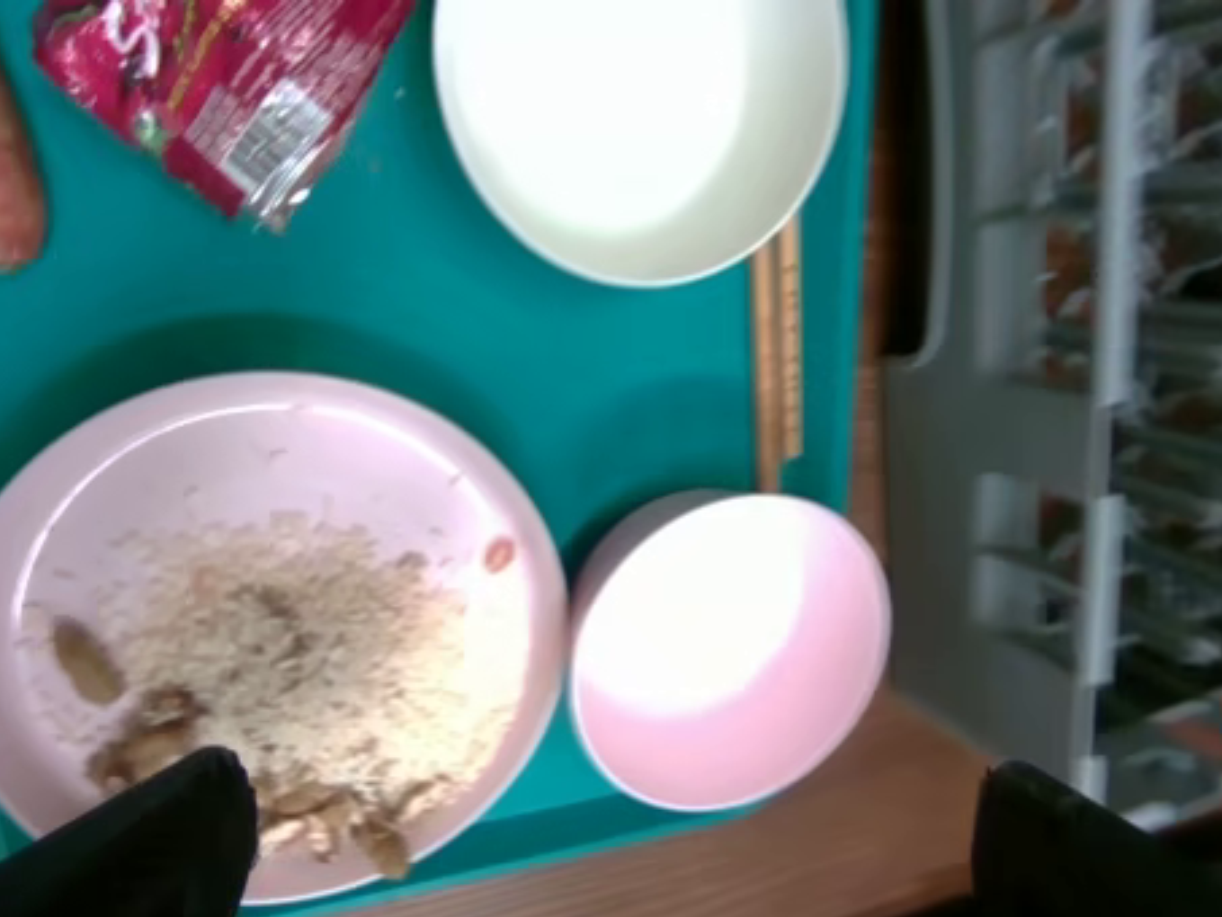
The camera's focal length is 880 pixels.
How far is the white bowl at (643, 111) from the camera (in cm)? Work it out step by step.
Real span: about 10.8 cm
Opposite edges: (454, 142), (832, 142)
Span in pixels = 832 - 454 = 378 px
Depth = focal length * real span / span in pixels = 880 * 10.8 / 378 = 25.1 cm
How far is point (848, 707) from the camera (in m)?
0.32
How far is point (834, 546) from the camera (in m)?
0.30
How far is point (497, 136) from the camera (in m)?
0.24
